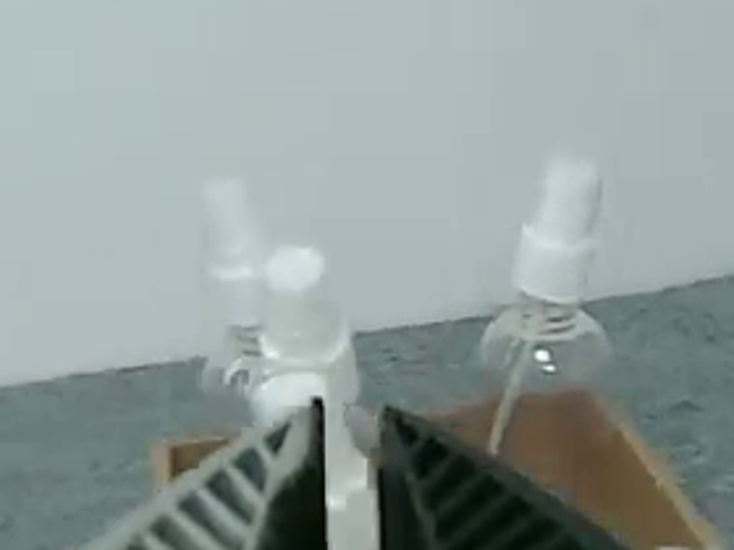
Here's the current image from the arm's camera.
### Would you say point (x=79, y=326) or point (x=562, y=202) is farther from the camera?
Point (x=79, y=326)

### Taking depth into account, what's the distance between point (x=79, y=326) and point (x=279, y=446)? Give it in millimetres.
417 mm

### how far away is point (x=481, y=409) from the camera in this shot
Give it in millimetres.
404 mm

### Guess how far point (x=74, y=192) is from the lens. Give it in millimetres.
495 mm

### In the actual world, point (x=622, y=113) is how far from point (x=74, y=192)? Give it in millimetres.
250 mm

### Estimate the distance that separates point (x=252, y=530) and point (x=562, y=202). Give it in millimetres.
247 mm

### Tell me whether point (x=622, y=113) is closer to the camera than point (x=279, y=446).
No

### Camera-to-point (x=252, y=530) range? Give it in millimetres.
106 mm

